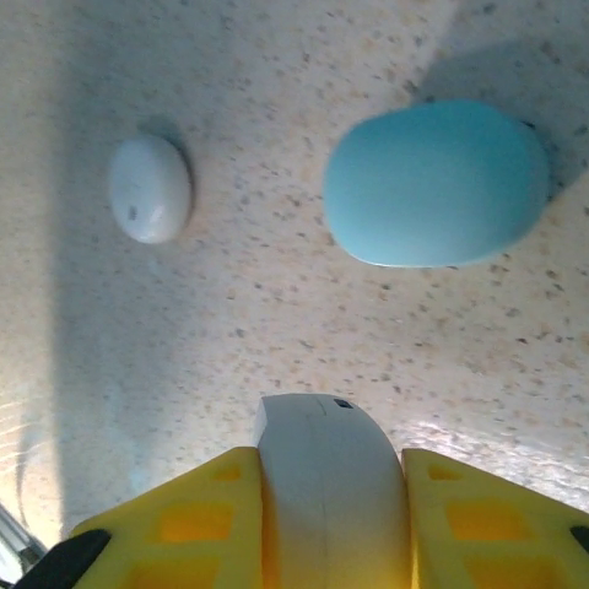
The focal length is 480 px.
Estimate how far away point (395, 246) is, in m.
0.126
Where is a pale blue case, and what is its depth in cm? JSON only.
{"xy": [437, 184], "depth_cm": 11.4}
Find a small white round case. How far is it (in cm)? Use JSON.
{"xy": [151, 188], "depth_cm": 20.7}
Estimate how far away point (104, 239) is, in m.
0.281
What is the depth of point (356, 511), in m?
0.077
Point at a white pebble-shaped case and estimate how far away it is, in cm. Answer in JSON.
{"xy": [329, 491], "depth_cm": 7.7}
